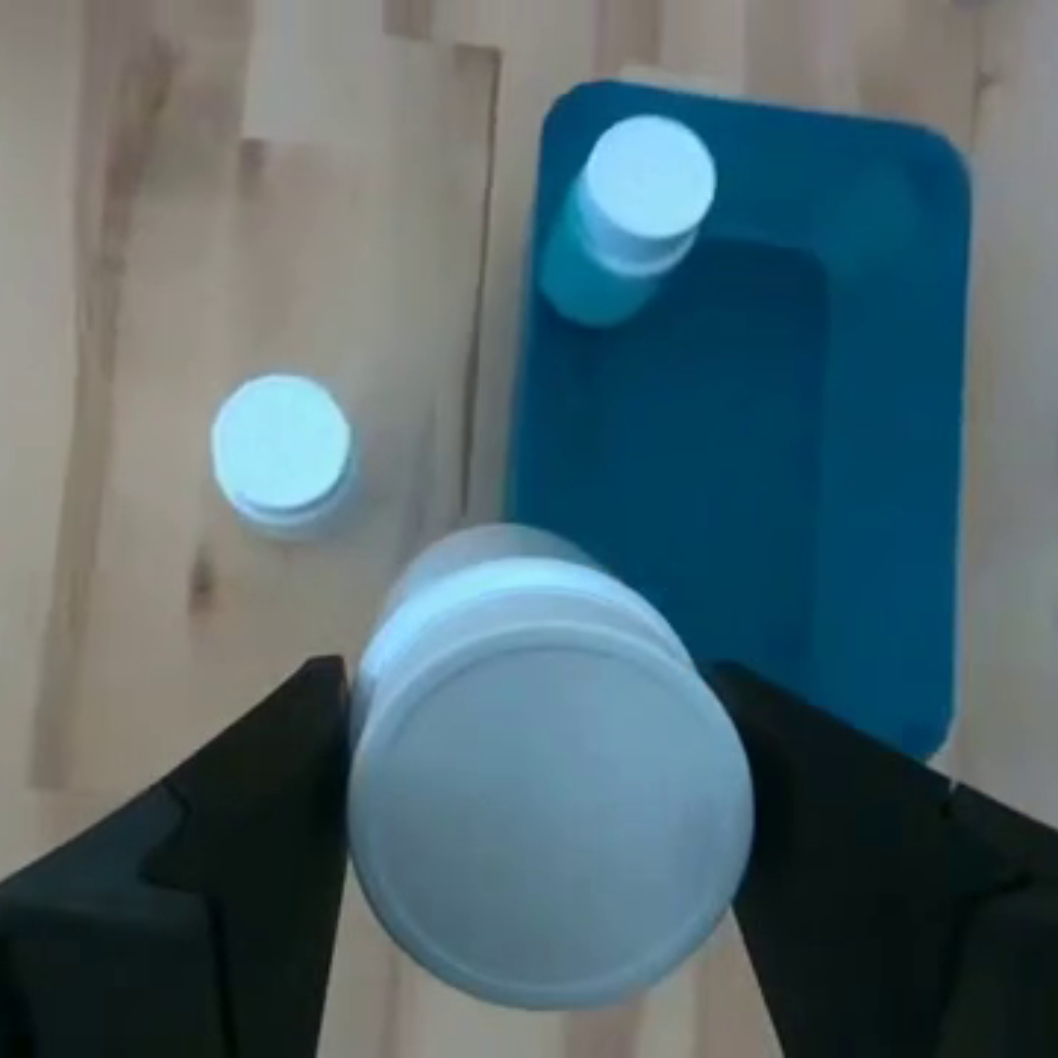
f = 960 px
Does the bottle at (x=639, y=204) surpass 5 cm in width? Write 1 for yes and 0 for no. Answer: 0
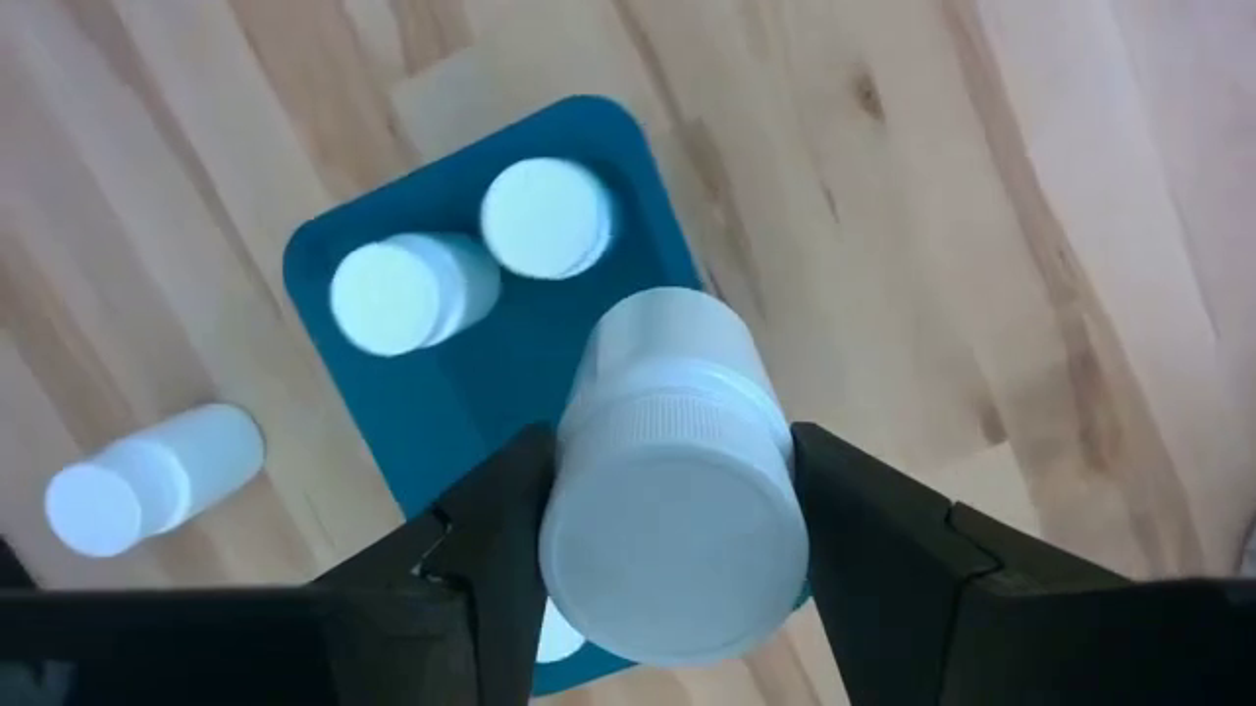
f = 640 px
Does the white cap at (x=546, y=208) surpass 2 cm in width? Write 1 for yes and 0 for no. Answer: 1
